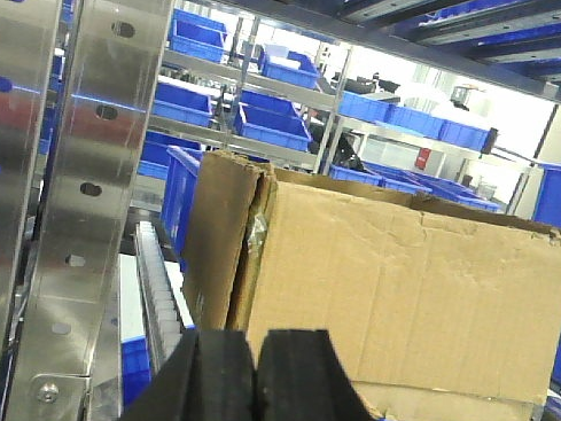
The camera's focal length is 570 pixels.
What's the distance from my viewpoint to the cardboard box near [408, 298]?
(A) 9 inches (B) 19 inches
B
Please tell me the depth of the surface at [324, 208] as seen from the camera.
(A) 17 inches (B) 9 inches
A
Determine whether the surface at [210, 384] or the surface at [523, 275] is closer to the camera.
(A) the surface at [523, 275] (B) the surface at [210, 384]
B
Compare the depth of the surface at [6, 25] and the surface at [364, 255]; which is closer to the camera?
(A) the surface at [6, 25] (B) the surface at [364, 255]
A
